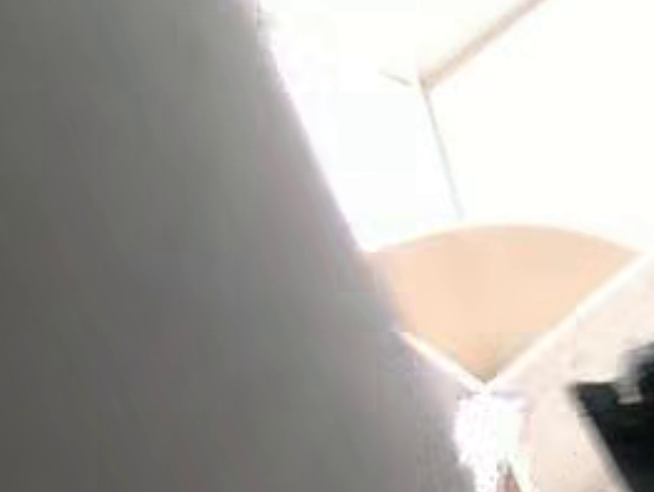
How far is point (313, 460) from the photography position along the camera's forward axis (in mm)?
83

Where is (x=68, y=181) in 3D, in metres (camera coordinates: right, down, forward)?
(-0.019, -0.005, 0.073)

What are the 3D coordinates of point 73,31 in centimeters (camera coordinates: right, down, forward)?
(-1.8, -1.5, 7.4)

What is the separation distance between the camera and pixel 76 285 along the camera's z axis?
0.073 meters

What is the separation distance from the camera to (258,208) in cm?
8.4

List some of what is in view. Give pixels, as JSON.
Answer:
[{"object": "round socket", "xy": [497, 288]}]

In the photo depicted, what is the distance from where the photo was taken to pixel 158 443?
0.075 metres

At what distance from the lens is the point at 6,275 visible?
69mm

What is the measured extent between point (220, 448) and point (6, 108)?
30 mm

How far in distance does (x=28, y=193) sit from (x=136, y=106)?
1.2 cm

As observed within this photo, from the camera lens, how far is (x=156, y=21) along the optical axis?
8.0 cm

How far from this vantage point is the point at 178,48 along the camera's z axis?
0.081m

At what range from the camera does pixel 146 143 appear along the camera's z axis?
0.255ft
